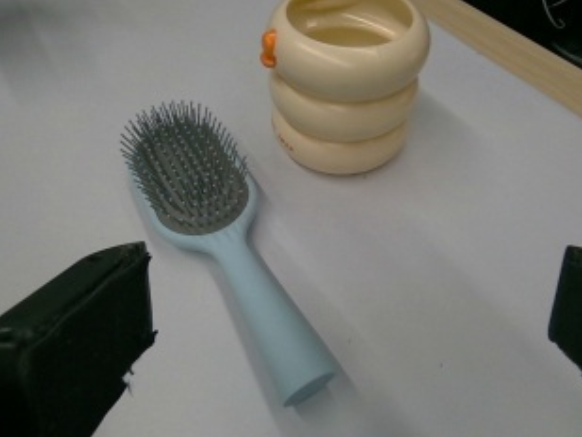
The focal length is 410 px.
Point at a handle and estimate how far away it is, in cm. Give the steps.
Position in the image: (296, 355)
Endpoints: (248, 328), (294, 305)
Size in the image = √((294 − 248)² + (328 − 305)²) = 51 px
Actual size ≈ 2.7 cm
Depth = focal length × actual size / size in the image = 410 × 2.7 / 51 = 21.7 cm
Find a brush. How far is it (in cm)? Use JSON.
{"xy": [187, 168], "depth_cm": 27.0}
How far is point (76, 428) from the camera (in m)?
0.064
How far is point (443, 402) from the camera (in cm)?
21.5
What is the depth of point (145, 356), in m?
0.227
